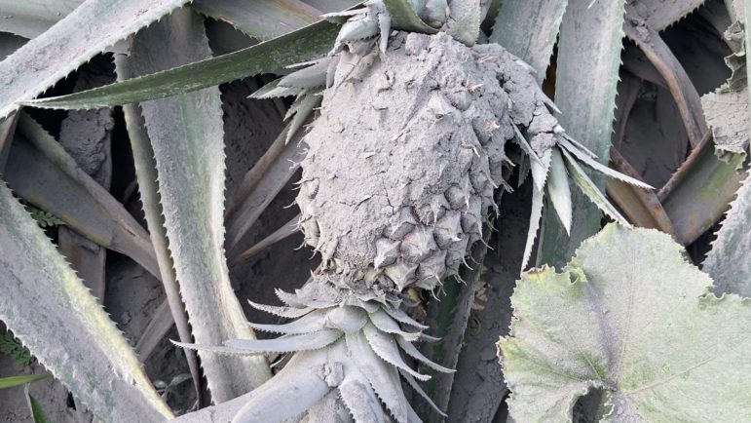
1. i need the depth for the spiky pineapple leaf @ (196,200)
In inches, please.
24.2 inches
